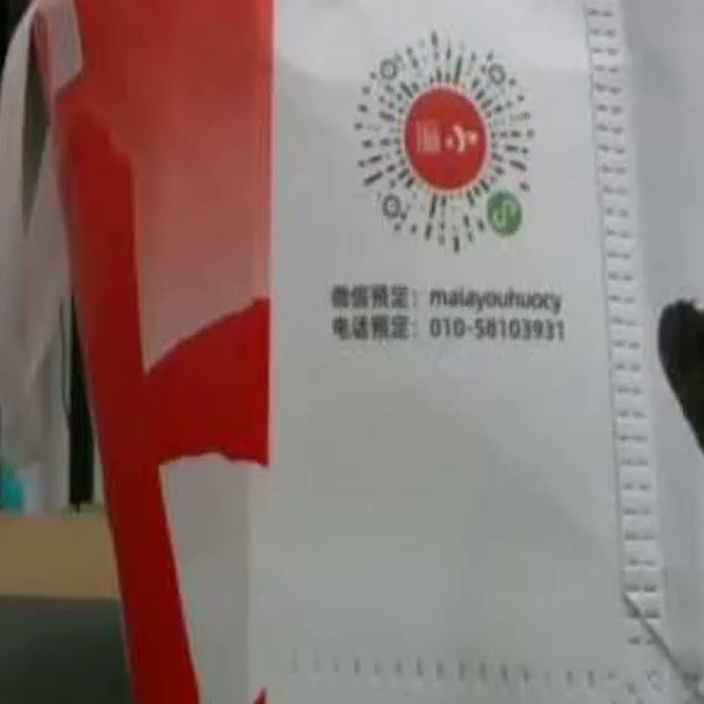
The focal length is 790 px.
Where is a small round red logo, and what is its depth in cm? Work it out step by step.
Pixel: (446, 132)
Opposite edges: (404, 139), (486, 139)
Span in the image = 486 - 404 = 82 px
Physical span ≈ 2.1 cm
Depth = focal length · physical span / span in the image = 790 · 2.1 / 82 = 20.2 cm
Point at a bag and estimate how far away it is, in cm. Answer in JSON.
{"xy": [441, 587], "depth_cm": 18.8}
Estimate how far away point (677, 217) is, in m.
0.20
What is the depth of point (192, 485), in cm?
21.1
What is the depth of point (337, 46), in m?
0.21
